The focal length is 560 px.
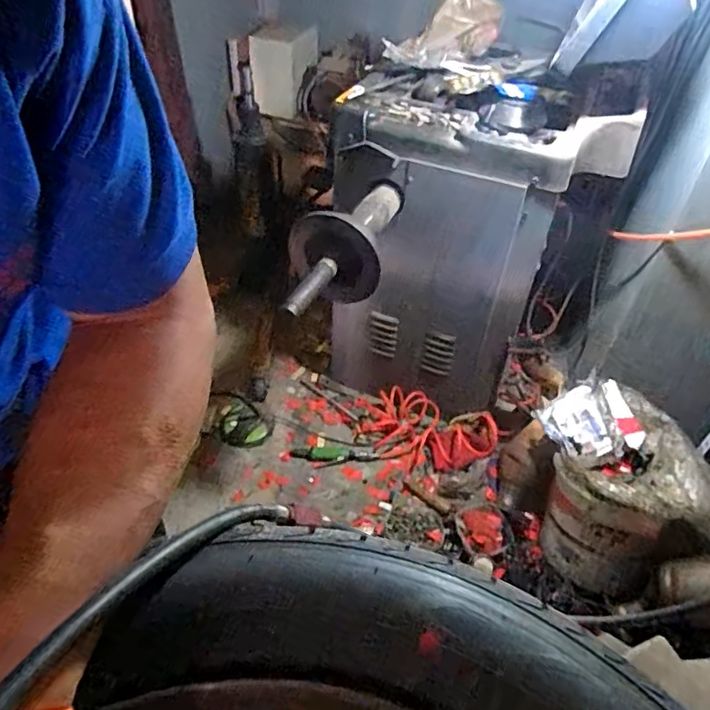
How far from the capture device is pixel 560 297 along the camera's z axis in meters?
1.638

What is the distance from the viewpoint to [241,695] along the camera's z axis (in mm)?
287

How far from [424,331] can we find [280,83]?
1100 mm

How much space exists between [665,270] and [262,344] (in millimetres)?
1105

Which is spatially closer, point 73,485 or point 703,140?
point 73,485

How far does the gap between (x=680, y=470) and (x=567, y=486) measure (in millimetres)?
216

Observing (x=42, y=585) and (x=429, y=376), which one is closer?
(x=42, y=585)

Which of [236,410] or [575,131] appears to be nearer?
[575,131]

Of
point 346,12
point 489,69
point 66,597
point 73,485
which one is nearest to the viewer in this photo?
point 66,597

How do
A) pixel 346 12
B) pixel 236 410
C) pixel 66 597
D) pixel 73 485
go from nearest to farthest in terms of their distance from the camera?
pixel 66 597 < pixel 73 485 < pixel 236 410 < pixel 346 12

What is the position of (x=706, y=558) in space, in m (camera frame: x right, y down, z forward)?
(0.655, 0.377, 1.034)

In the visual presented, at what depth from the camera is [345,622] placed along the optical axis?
307 mm

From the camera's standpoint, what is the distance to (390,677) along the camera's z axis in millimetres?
290

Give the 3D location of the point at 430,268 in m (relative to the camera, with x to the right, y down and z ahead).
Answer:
(0.179, -0.206, 1.310)

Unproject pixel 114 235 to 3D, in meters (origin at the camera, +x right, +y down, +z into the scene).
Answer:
(-0.123, -0.062, 0.285)

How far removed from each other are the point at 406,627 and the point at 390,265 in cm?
109.8

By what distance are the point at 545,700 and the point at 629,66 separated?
1.434 m

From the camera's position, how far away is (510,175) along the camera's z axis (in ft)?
3.336

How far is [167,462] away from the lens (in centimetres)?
30.8

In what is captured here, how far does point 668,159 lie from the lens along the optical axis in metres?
1.375

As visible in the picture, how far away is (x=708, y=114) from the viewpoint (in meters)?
1.253

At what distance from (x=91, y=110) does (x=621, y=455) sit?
1166 millimetres

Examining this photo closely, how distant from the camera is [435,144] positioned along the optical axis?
105.7 cm
